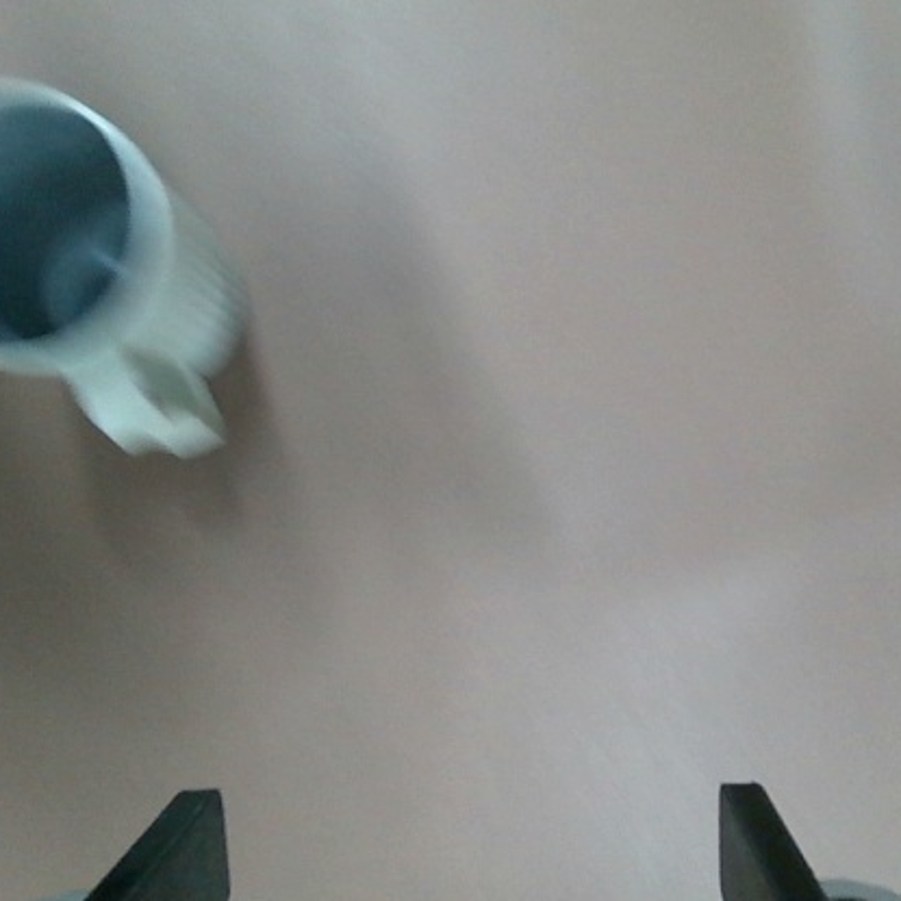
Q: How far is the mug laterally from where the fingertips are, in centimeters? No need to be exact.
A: left by 17 centimeters
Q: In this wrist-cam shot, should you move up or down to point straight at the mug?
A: up
